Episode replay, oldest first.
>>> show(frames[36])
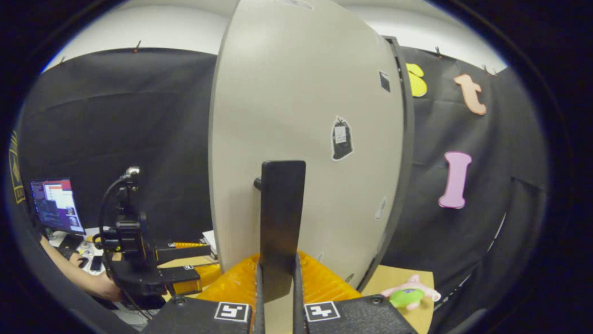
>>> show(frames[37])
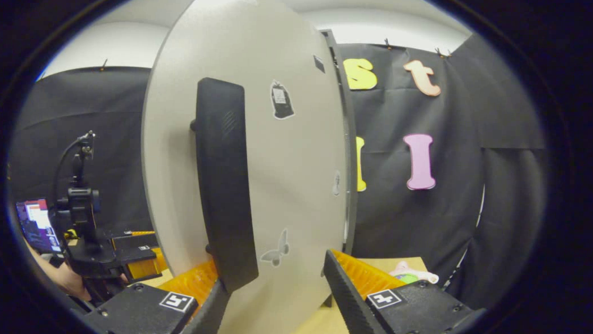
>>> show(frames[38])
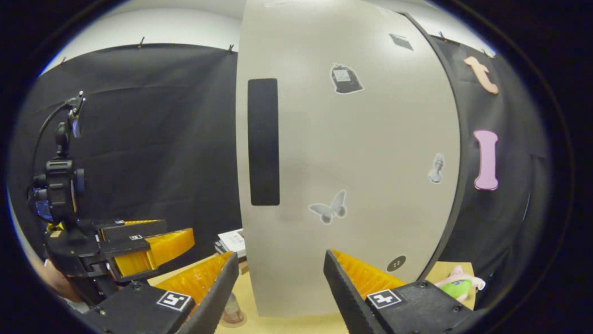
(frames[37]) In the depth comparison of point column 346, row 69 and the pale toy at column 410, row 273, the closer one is the pale toy at column 410, row 273.
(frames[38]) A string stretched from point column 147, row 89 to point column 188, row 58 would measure 13.9 in.
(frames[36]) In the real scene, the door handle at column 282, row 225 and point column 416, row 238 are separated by 36.6 in, point to point.
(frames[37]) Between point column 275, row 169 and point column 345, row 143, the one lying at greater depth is point column 345, row 143.
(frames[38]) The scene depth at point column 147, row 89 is 30.0 in.
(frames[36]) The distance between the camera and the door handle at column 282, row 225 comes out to 4.5 in.
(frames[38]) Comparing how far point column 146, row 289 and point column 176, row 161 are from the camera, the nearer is point column 146, row 289.
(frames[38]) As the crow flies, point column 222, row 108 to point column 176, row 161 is 15.5 in.
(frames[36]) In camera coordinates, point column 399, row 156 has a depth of 13.4 in.
